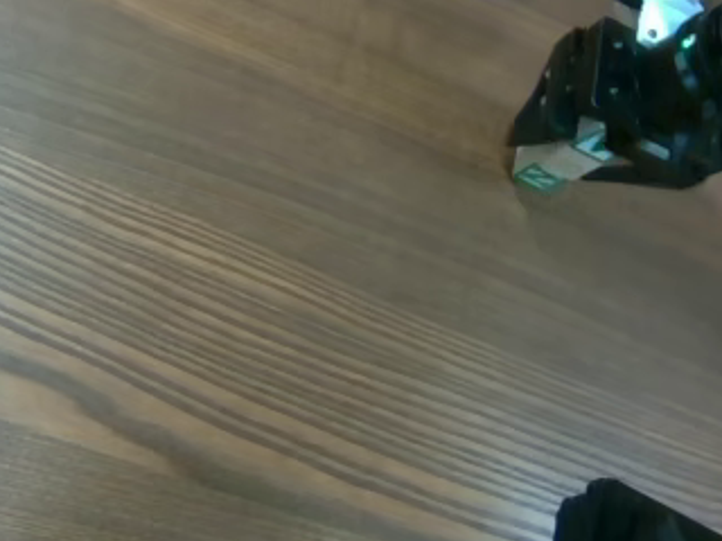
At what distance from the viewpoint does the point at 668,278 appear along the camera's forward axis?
0.596 metres

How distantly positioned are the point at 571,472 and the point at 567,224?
176 millimetres

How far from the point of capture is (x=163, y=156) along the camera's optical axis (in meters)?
0.452

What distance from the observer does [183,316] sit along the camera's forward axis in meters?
0.432

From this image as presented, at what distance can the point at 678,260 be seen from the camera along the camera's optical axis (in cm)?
60.5

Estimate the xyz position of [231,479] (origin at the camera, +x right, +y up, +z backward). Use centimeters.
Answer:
(-7.6, -12.2, -42.2)

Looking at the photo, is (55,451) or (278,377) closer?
(55,451)

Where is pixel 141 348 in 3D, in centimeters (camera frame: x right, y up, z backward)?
(-12.9, -4.6, -41.7)

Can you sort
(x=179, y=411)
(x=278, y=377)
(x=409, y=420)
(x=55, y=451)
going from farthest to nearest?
1. (x=409, y=420)
2. (x=278, y=377)
3. (x=179, y=411)
4. (x=55, y=451)

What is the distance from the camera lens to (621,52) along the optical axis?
0.455 m

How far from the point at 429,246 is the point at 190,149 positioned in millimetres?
175

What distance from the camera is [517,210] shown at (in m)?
0.554

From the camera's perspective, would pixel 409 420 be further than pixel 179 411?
Yes

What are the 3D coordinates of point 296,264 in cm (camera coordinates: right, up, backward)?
(-4.3, 0.4, -47.2)

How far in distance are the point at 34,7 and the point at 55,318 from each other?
0.671ft

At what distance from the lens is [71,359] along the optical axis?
15.69 inches

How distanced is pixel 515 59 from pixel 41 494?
0.460 m

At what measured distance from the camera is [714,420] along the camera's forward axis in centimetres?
57.9

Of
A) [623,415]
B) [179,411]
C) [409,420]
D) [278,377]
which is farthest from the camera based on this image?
[623,415]

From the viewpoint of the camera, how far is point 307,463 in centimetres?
44.3

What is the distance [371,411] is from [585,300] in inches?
7.42

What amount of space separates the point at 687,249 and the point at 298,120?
320 mm
